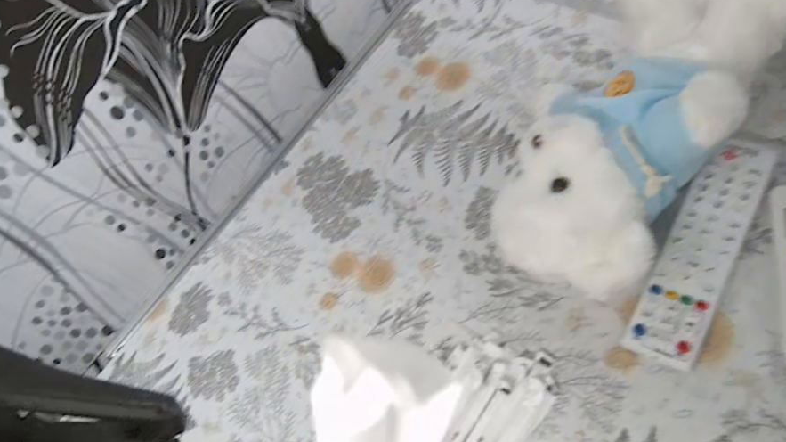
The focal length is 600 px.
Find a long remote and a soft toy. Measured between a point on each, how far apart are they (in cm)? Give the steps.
Long remote: pixel (671, 320), depth: about 43.5 cm
Soft toy: pixel (624, 142), depth: about 43.3 cm
Offset across the image: about 12.5 cm
Depth offset = 43.5 - 43.3 = 0.2 cm
Straight-line distance = sqrt(offset across the image^2 + depth offset^2) = sqrt(12.5^2 + 0.2^2) = 12.5 cm
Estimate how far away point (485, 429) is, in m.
0.466
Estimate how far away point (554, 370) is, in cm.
47.4
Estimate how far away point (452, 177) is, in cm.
60.5
